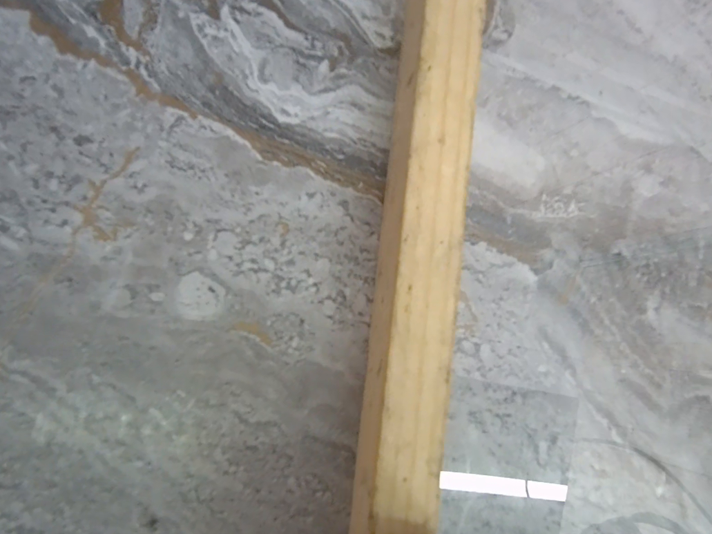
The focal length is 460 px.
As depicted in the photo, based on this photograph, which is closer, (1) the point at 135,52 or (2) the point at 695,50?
(1) the point at 135,52

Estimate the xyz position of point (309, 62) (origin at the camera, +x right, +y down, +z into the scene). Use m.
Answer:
(-0.011, -0.046, 0.120)

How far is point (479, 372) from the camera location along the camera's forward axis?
0.12m

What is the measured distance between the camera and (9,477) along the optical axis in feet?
0.32

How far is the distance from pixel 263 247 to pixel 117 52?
0.05 m

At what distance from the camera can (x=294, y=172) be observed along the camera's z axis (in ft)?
0.38

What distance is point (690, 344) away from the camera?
0.13 m

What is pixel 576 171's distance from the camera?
13.1cm

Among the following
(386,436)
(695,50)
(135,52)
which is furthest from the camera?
(695,50)

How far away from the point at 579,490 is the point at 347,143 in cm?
10.7

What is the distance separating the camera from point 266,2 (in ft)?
0.39

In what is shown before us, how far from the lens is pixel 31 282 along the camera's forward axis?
0.10 metres

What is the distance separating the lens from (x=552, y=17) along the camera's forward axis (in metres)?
0.14

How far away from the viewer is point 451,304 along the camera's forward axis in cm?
9.7

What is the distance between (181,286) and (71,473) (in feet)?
0.14

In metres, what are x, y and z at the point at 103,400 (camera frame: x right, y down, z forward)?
(-0.054, 0.027, 0.103)

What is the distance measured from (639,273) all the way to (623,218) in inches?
0.63

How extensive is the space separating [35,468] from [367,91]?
108 mm

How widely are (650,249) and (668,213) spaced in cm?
1.3

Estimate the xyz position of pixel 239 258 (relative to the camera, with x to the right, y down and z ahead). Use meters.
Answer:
(-0.026, -0.001, 0.111)

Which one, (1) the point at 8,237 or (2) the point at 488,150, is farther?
(2) the point at 488,150

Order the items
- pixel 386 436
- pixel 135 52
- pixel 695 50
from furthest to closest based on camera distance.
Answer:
pixel 695 50, pixel 135 52, pixel 386 436
